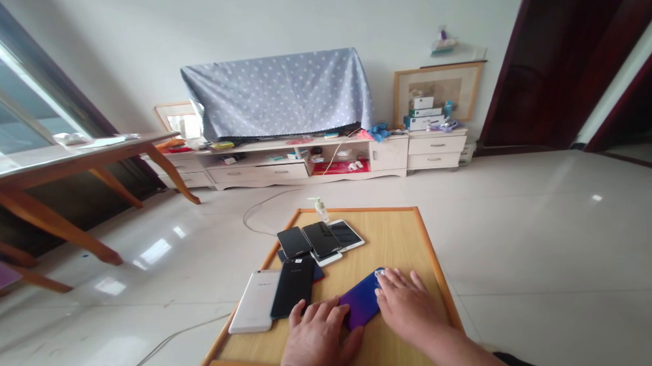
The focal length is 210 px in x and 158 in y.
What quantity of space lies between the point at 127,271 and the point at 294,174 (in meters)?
1.409

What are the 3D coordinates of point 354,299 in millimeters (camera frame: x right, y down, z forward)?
(59, 314, 405)

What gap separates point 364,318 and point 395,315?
3.34 inches

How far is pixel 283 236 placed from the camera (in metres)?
0.640

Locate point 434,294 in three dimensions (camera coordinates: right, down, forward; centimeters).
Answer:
(22.3, 30.4, 39.3)

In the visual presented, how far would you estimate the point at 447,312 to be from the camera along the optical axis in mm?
350

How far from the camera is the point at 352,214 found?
0.706 meters

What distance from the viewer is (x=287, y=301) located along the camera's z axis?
43.2 centimetres

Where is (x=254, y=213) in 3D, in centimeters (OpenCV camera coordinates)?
(-55.5, 32.3, 169.7)

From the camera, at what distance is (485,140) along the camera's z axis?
80.92 inches

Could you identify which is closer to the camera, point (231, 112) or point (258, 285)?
point (258, 285)

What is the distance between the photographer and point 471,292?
30.50 inches

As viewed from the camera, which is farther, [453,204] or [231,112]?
[231,112]

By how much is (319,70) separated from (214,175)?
160.3 centimetres

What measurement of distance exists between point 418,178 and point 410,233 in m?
1.471

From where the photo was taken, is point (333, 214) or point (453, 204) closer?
point (333, 214)

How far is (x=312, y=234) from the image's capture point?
65.0 centimetres

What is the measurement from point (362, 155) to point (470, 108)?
3.763 ft

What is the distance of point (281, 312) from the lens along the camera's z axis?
16.22 inches

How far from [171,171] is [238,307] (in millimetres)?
1745

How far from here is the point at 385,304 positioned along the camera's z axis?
34.6 centimetres

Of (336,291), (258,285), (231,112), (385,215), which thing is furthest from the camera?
(231,112)

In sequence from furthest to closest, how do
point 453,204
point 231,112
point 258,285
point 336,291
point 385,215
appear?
point 231,112 > point 453,204 > point 385,215 > point 258,285 > point 336,291
